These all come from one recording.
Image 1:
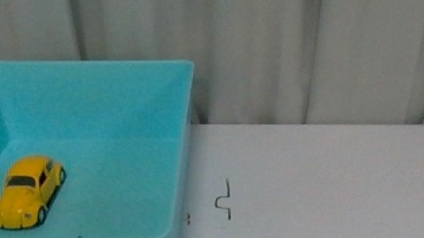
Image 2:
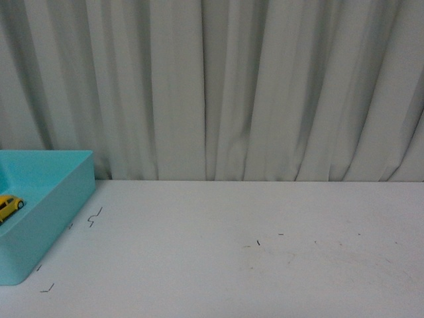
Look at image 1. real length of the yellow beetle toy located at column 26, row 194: 80 mm
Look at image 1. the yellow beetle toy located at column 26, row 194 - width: 46 mm
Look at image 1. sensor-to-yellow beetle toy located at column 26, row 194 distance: 498 mm
